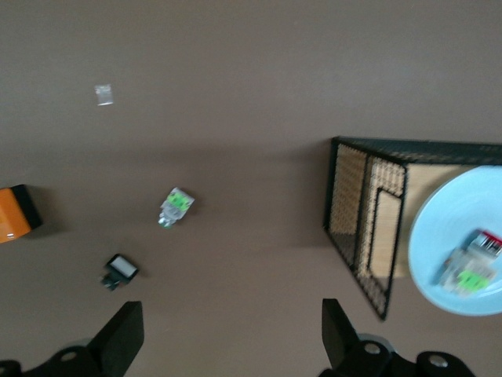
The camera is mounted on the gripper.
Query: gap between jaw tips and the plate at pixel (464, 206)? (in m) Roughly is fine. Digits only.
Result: 0.31
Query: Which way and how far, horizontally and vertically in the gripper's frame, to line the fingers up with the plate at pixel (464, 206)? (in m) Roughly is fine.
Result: 0.25 right, 0.03 up
